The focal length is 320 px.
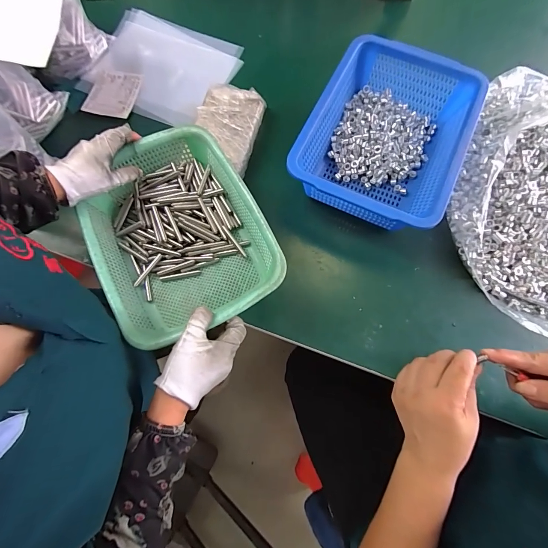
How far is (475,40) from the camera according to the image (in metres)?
0.70

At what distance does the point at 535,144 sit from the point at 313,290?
0.43m

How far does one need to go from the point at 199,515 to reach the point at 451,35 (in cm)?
152.1

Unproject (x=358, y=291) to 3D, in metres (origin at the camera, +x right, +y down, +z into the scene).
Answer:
(0.136, 0.028, 0.510)

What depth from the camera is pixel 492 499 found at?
12.64 inches

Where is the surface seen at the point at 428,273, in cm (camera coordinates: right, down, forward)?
(25.2, -0.1, 51.7)

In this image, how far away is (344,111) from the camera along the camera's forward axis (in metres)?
0.58

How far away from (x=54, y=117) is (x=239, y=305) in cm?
54.5

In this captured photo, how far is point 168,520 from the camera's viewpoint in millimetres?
307

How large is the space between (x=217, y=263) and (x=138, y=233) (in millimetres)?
127

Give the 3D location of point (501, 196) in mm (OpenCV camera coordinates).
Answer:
(359, -122, 500)

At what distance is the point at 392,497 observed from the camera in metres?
0.35

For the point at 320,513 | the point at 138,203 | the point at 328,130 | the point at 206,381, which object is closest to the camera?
the point at 206,381

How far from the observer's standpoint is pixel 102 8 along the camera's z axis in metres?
0.74

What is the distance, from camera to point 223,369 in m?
0.35

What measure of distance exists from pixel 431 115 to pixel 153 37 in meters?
0.59

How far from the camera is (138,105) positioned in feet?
2.06

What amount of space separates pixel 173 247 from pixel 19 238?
213 millimetres

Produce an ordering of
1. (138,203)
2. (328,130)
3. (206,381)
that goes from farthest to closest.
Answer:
1. (328,130)
2. (138,203)
3. (206,381)

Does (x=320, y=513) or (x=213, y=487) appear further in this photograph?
(x=213, y=487)

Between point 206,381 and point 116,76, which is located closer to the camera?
point 206,381

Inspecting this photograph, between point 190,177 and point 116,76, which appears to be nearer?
point 190,177

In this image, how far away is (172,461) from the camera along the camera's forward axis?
12.22 inches
